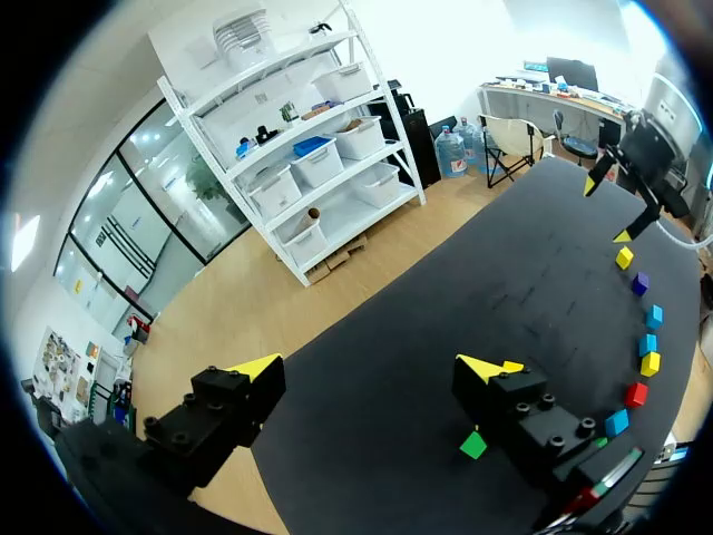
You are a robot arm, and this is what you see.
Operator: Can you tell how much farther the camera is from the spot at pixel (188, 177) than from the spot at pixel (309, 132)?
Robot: ~55 centimetres
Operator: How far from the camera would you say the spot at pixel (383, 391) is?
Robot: ~33 centimetres
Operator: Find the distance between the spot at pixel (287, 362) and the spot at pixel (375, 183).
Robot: ~136 centimetres
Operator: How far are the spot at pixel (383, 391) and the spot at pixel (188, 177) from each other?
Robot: ~298 centimetres
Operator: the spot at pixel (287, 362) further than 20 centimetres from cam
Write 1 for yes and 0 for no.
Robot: 1
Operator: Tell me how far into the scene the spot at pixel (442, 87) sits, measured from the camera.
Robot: ~174 centimetres
